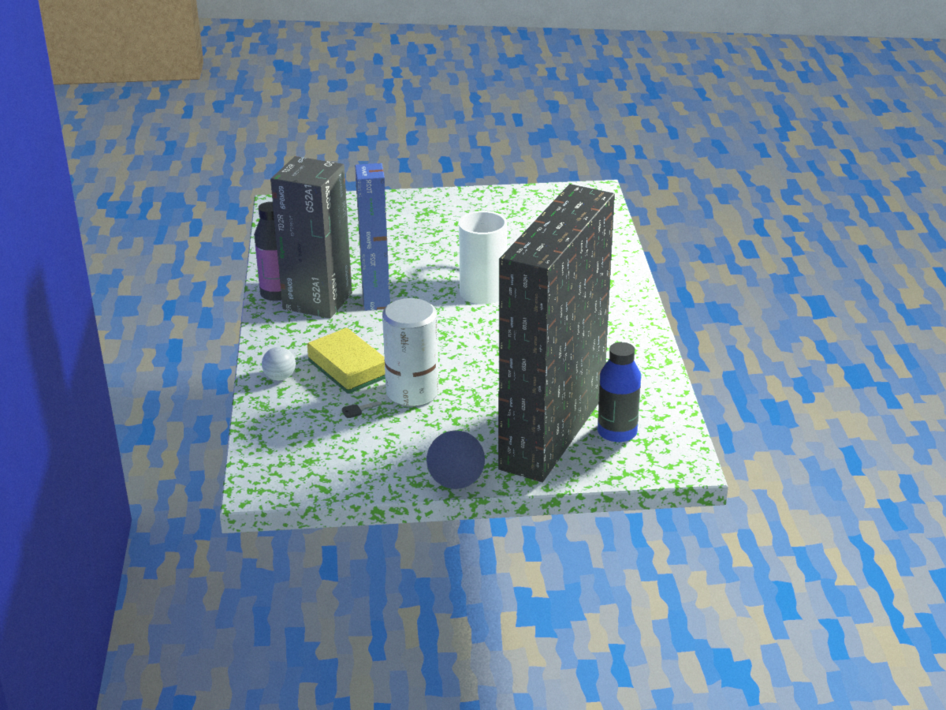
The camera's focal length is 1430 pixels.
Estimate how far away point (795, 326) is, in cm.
314.0
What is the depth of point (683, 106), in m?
4.13
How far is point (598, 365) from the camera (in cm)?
173.8
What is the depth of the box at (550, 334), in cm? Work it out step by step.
Real size ≈ 32.8 cm
Opposite edges: (543, 481), (558, 194)
Size in pixels = √((558 - 543)² + (481 - 194)²) = 287 px
Distance from the camera = focal length · real size / size in pixels = 1430 · 32.8 / 287 = 163.4 cm
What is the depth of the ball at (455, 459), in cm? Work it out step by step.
Real size ≈ 6.5 cm
Opposite edges: (455, 430), (455, 488)
Size in pixels = 488 - 430 = 58 px
Distance from the camera = focal length · real size / size in pixels = 1430 · 6.5 / 58 = 160.3 cm
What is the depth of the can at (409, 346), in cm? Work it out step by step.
Real size ≈ 13.3 cm
Opposite edges: (409, 298), (411, 405)
Size in pixels = √((411 - 409)² + (405 - 298)²) = 107 px
Distance from the camera = focal length · real size / size in pixels = 1430 · 13.3 / 107 = 177.7 cm
